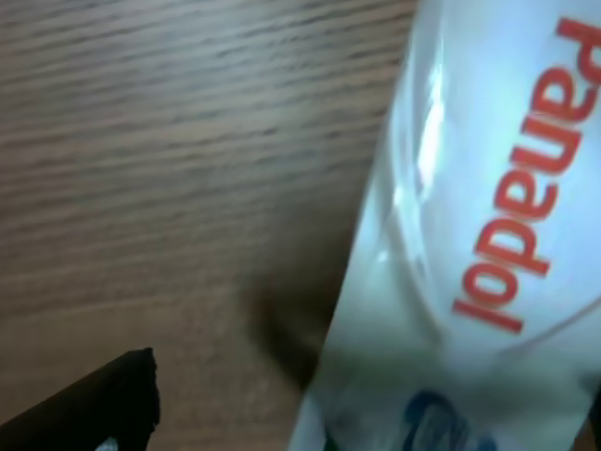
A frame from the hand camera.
The scene depth at the Panadol box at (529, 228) is eight centimetres.
In the camera picture, the vertical way to aim at the Panadol box is up.
In the photo, the Panadol box is found to the right of the gripper.
